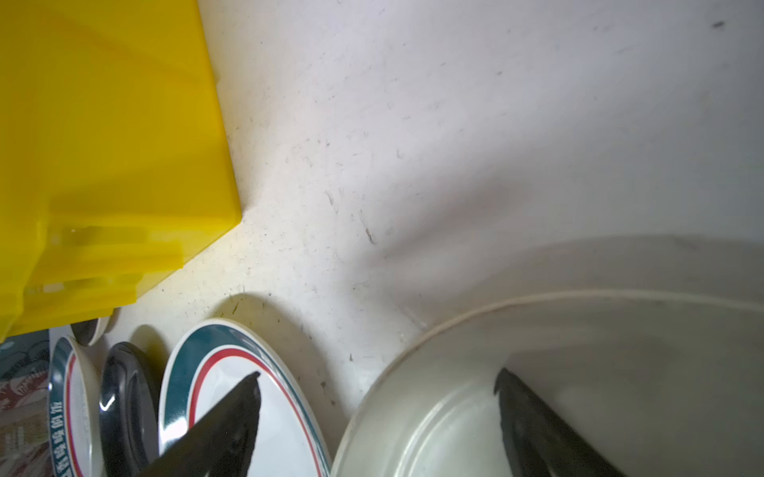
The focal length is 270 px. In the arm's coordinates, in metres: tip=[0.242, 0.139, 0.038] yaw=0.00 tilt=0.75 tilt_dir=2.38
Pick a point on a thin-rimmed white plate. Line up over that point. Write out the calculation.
Thin-rimmed white plate: at (219, 353)
Going straight down, the gripper lands at: (413, 359)
Gap right in the picture ≈ -0.136 m
Gap up in the picture ≈ -0.021 m (measured parallel to the ground, though from here the point appears above the landing spot)
Picture right, in the arm's axes = (cos(yaw), sin(yaw)) = (cos(0.00), sin(0.00)) = (1.000, 0.000)
Picture up, in the arm's axes = (-sin(yaw), cos(yaw)) = (0.000, 1.000)
Move = gap right · picture right + gap up · picture up = -0.136 · (1.000, 0.000) + (-0.021) · (0.000, 1.000) = (-0.136, -0.021) m
Target = tip + move = (0.242, 0.139) + (-0.136, -0.021) = (0.106, 0.118) m
Length of the move = √((-0.136)² + (-0.021)²) = 0.138 m
Lined up before moving (within 0.02 m)? 0.138 ≥ 0.02, so no
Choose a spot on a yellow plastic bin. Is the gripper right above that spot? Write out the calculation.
Yellow plastic bin: at (117, 186)
Going straight down, the gripper lands at: (413, 359)
Gap right in the picture ≈ -0.110 m
Gap up in the picture ≈ 0.072 m
Picture right, in the arm's axes = (cos(yaw), sin(yaw)) = (cos(0.00), sin(0.00)) = (1.000, 0.000)
Picture up, in the arm's axes = (-sin(yaw), cos(yaw)) = (0.000, 1.000)
Move = gap right · picture right + gap up · picture up = -0.110 · (1.000, 0.000) + 0.072 · (0.000, 1.000) = (-0.110, 0.072) m
Target = tip + move = (0.242, 0.139) + (-0.110, 0.072) = (0.132, 0.211) m
Length of the move = √((-0.110)² + 0.072²) = 0.131 m
Lined up (within 0.02 m)? 0.131 ≥ 0.02, so no
